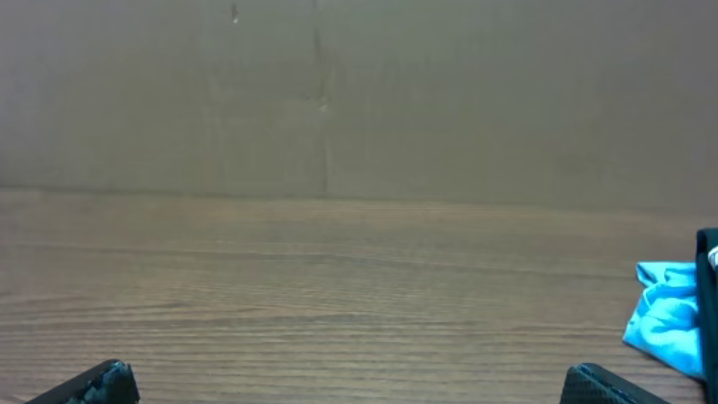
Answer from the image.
**Question:** what is distance of the spot at (x=69, y=115) to the camera
Give it in inches. Answer in JSON.
**Answer:** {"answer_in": 25.3}

**Question:** What is the depth value of the spot at (x=474, y=93), in inches? Answer in JSON.
**Answer:** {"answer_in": 22.4}

**Question:** More than 30 inches between the camera and the spot at (x=78, y=250)? Answer in JSON.
**Answer:** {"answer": false}

**Question:** Estimate the camera's range to the spot at (x=277, y=112). Give it in inches. Answer in JSON.
**Answer:** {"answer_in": 23.9}

